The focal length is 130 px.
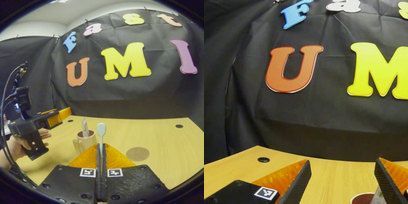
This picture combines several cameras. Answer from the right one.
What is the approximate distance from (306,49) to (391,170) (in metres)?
0.639

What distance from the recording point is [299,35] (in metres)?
0.644

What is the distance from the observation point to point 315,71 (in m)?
0.568

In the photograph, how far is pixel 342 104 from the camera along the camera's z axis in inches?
20.00

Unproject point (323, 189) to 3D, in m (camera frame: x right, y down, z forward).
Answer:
(0.026, 0.259, 0.271)

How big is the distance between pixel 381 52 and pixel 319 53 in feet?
0.939

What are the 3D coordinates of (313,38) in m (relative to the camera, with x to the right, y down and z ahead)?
(0.015, -0.373, 0.613)

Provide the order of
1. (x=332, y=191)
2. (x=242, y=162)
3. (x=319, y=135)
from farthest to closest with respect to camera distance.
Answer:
(x=319, y=135)
(x=242, y=162)
(x=332, y=191)

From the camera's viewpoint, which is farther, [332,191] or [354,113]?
[354,113]

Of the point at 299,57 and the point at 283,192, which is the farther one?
the point at 299,57

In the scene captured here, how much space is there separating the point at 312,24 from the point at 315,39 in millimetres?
143

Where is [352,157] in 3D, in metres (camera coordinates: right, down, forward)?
(0.178, 0.258, 0.470)

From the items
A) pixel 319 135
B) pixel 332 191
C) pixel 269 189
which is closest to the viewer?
pixel 269 189

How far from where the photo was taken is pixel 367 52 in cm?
50.3

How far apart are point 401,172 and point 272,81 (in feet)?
2.047

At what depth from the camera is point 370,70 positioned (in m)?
0.486

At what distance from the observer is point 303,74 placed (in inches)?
22.90

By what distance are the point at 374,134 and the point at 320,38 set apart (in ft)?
1.899

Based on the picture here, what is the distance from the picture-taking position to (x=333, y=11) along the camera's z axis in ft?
1.980

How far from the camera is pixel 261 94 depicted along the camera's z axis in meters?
0.623

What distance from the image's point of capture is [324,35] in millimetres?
597

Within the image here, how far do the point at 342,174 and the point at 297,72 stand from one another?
1.662 feet

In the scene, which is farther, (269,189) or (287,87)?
(287,87)
